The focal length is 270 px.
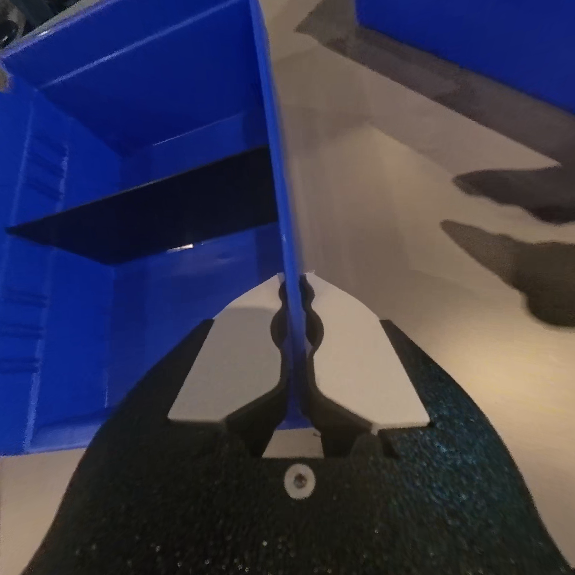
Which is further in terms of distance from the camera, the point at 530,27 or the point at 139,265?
the point at 139,265

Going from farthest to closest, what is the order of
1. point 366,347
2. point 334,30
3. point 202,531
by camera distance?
point 334,30 > point 366,347 > point 202,531

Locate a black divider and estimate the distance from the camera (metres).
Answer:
(143, 210), 0.194 metres

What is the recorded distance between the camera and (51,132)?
0.785 ft

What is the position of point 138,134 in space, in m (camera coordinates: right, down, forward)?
(-0.149, -0.154, 0.282)

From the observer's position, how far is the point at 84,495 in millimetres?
51

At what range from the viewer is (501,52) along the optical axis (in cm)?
19.4

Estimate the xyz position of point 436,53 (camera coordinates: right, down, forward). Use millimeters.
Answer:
(129, -200, 232)

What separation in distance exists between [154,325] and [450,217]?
0.817 ft

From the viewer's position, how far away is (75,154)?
0.830 feet

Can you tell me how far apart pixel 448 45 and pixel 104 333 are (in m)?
0.373

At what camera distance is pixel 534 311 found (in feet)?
0.534

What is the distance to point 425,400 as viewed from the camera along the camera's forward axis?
0.218 ft

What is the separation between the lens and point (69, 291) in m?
0.221

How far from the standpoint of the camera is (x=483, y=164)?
197 mm

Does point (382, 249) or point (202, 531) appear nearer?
point (202, 531)

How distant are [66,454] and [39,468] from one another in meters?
0.028

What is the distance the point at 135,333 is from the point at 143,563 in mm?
222
